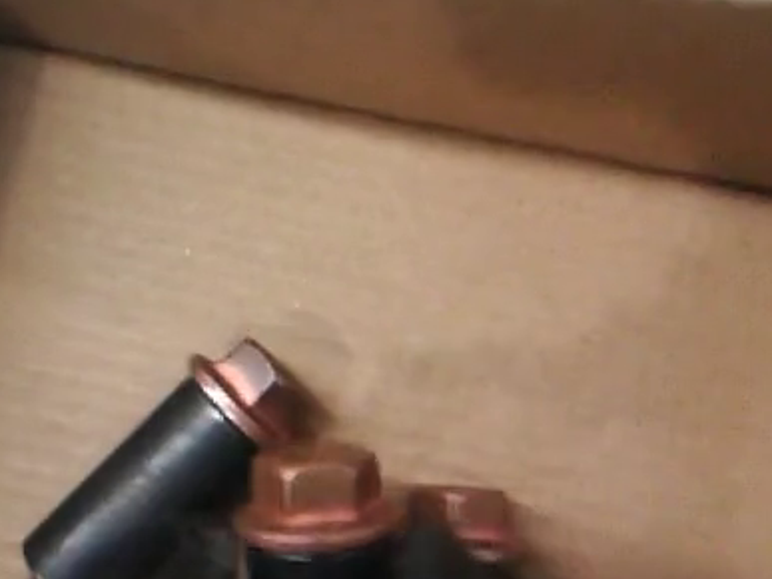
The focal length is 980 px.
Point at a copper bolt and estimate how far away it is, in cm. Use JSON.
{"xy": [318, 502], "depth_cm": 10.3}
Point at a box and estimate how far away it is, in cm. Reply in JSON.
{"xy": [587, 228], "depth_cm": 15.0}
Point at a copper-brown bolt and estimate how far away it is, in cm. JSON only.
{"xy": [108, 534], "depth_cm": 12.8}
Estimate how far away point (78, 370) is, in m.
0.15
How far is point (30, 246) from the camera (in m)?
0.15
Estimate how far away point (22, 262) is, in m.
0.15
